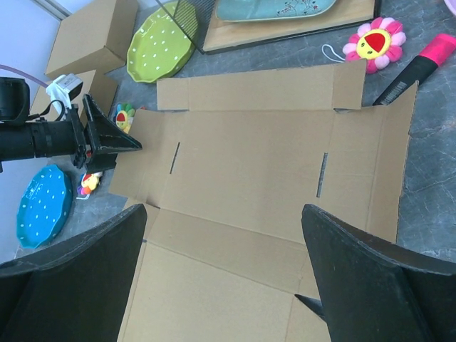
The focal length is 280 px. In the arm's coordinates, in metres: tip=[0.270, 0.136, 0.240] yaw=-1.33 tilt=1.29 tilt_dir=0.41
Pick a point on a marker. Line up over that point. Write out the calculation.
Marker: at (422, 67)
Going straight down, the gripper lands at: (320, 248)
Offset right in the picture ≈ 0.144 m
Offset up in the picture ≈ 0.190 m
Picture right, in the arm's axes = (cos(yaw), sin(yaw)) = (cos(-1.33), sin(-1.33)) = (0.238, -0.971)
Picture up, in the arm's axes = (-sin(yaw), cos(yaw)) = (0.971, 0.238)
Move = offset right × picture right + offset up × picture up = 0.144 × (0.238, -0.971) + 0.190 × (0.971, 0.238) = (0.219, -0.095) m
Target = tip + move = (0.270, 0.136) + (0.219, -0.095) = (0.489, 0.041) m
Length of the move = √(0.219² + (-0.095)²) = 0.239 m
Lined up before the move (within 0.02 m)? 0.239 ≥ 0.02, so no
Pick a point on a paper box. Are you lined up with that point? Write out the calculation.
Paper box: at (230, 169)
Going straight down, the gripper lands at: (320, 248)
Offset right in the picture ≈ -0.119 m
Offset up in the picture ≈ 0.125 m
Picture right, in the arm's axes = (cos(yaw), sin(yaw)) = (cos(-1.33), sin(-1.33)) = (0.238, -0.971)
Picture up, in the arm's axes = (-sin(yaw), cos(yaw)) = (0.971, 0.238)
Move = offset right × picture right + offset up × picture up = -0.119 × (0.238, -0.971) + 0.125 × (0.971, 0.238) = (0.093, 0.145) m
Target = tip + move = (0.270, 0.136) + (0.093, 0.145) = (0.363, 0.281) m
Length of the move = √(0.093² + 0.145²) = 0.172 m
Lined up (within 0.02 m)? 0.172 ≥ 0.02, so no
